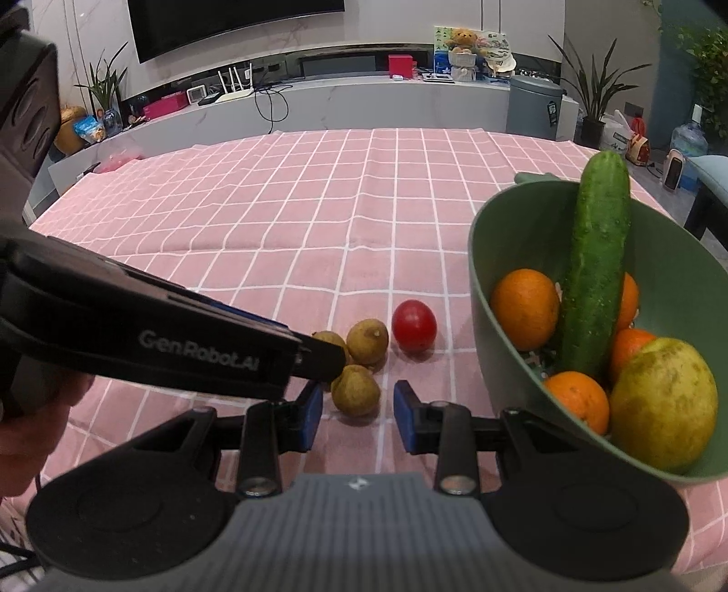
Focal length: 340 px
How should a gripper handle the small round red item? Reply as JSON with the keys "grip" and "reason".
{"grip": "gentle", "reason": "it is soft and could be squashed"}
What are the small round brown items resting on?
a pink checked cloth
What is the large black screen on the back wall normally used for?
watching TV or videos
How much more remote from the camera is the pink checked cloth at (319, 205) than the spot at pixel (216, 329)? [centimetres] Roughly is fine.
Approx. 26 cm
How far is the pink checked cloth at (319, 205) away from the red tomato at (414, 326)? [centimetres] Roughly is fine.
Approx. 20 cm
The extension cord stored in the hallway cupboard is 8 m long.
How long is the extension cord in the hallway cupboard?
8 m
